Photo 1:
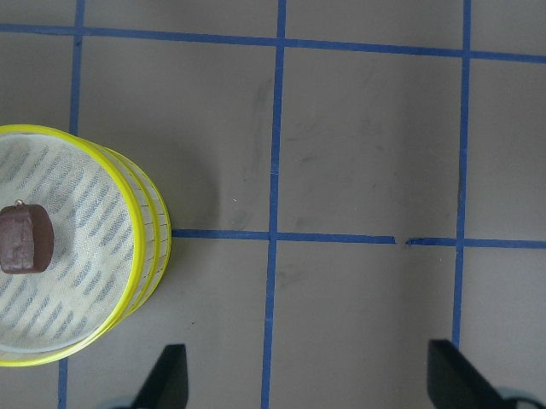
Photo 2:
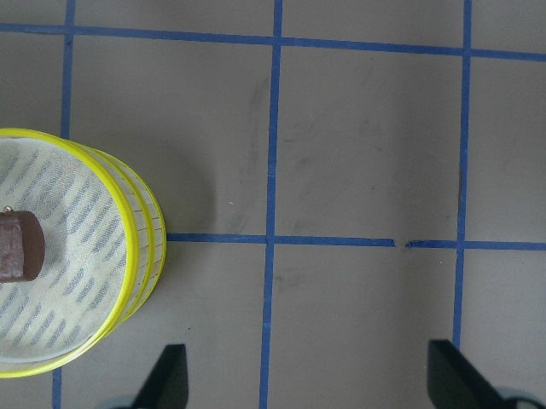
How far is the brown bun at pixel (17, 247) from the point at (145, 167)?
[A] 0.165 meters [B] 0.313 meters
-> A
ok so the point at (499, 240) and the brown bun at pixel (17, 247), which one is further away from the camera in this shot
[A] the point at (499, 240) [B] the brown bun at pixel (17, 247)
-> A
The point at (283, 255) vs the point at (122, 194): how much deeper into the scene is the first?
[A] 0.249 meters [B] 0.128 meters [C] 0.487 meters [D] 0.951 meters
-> B
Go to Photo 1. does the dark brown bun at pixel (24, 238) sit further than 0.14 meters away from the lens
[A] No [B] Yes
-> B
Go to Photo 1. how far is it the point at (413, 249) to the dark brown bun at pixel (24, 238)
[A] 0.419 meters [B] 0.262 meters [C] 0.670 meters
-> A
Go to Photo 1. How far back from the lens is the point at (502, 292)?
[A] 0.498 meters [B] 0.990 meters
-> A
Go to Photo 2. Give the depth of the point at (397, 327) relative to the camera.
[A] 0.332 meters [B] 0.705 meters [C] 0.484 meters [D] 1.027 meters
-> C
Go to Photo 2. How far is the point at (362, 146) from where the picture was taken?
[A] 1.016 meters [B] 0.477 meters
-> B
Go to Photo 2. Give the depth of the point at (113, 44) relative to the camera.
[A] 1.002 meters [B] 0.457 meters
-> B
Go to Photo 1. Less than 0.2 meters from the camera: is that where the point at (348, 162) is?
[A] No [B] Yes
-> A
